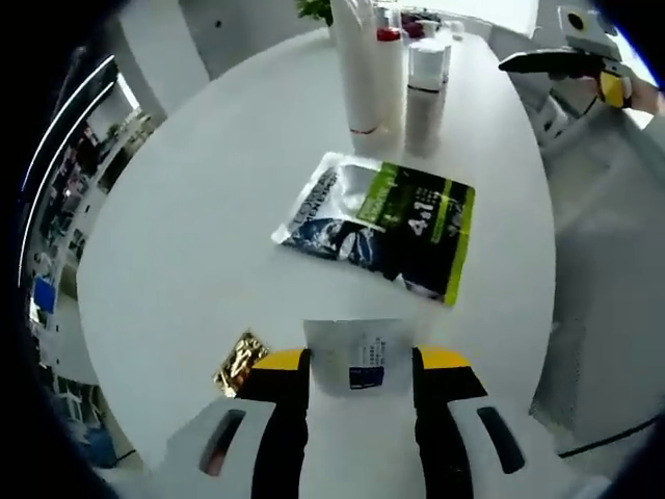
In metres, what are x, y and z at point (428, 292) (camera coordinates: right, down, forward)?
(0.055, 0.027, 0.155)

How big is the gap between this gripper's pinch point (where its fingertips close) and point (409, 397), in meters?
0.065

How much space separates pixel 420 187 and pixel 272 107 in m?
0.311

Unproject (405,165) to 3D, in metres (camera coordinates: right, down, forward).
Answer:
(0.053, -0.092, 0.208)

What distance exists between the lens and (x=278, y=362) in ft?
0.289

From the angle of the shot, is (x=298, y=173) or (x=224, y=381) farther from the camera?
(x=298, y=173)

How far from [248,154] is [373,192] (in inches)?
7.48

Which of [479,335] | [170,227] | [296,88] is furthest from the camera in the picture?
[296,88]

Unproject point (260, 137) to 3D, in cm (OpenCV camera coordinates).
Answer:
(-13.6, -17.2, 26.6)

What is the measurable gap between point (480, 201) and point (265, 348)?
23.2 centimetres

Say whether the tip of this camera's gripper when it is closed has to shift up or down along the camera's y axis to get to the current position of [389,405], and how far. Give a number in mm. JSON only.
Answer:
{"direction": "down", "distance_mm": 55}

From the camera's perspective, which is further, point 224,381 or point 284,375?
point 224,381

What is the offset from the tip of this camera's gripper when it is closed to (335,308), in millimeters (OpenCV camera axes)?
(-11, -12, 36)

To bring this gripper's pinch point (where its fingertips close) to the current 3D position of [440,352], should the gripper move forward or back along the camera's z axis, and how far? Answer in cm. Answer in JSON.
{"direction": "back", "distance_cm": 3.2}

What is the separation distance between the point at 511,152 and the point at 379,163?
184 millimetres

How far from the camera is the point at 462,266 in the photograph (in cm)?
16.0

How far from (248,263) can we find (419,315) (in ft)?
0.494

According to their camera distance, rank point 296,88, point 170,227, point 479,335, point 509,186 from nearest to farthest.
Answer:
point 479,335 < point 509,186 < point 170,227 < point 296,88

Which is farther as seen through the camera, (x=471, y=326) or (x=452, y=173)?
(x=452, y=173)

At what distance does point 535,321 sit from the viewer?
0.133 metres

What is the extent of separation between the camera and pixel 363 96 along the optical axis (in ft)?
0.501

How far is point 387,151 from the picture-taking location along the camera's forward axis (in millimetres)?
218

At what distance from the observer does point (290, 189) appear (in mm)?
212

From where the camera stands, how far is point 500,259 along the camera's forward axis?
159mm

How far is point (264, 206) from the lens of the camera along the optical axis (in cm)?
20.8

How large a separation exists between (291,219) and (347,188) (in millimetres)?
59

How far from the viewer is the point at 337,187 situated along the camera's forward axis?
20.1 cm
